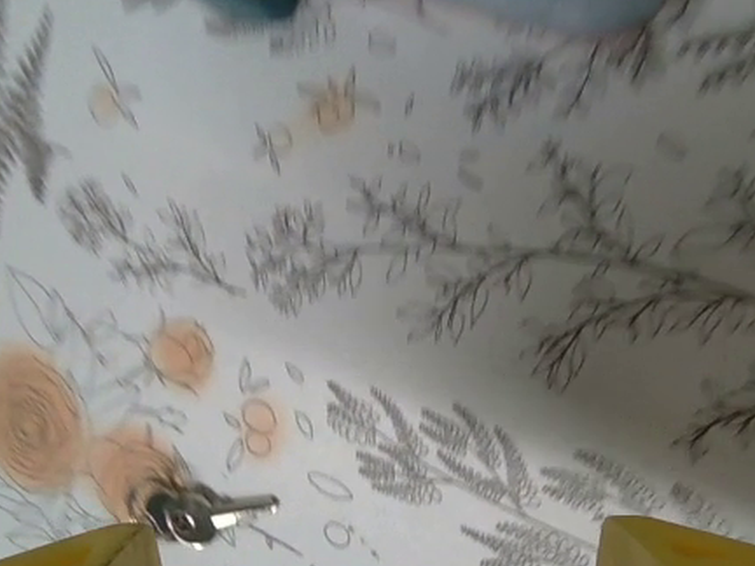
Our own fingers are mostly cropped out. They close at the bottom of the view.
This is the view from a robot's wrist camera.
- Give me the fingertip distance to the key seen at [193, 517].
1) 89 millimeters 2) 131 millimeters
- 1
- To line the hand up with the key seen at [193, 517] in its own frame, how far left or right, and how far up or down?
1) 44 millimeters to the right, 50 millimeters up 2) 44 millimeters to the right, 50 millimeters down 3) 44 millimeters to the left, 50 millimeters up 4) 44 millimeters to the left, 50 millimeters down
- 4
